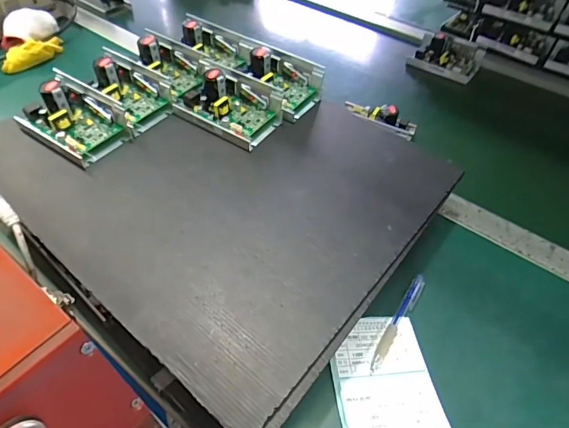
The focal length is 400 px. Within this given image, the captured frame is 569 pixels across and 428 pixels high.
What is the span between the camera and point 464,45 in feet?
2.594

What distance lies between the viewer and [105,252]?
1.293 feet

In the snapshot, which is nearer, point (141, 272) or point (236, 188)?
point (141, 272)

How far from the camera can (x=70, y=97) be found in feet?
1.644

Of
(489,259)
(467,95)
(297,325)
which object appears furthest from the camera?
(467,95)

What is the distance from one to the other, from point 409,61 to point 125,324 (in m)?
0.735

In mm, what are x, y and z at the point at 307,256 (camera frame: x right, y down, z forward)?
(24, 44, 408)

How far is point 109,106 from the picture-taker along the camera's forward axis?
49.0 cm

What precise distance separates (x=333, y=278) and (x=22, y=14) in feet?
2.554

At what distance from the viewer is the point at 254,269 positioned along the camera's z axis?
1.288ft

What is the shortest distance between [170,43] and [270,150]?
0.788 ft

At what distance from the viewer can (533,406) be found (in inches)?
15.24

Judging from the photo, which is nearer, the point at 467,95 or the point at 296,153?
the point at 296,153

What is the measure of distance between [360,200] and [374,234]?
2.00 inches

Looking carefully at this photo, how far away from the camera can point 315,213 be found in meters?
0.445

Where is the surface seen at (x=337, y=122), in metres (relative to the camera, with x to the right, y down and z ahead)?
(0.075, -0.128, 0.557)

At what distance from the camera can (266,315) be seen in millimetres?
362

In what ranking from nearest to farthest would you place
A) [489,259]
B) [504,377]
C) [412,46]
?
[504,377] < [489,259] < [412,46]

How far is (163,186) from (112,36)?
0.585m

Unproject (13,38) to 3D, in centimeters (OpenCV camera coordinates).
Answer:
(-50.5, -32.7, 73.7)

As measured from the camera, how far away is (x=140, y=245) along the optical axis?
1.321ft

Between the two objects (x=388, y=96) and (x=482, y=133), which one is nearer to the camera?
(x=388, y=96)

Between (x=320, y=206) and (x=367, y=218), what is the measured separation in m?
0.055
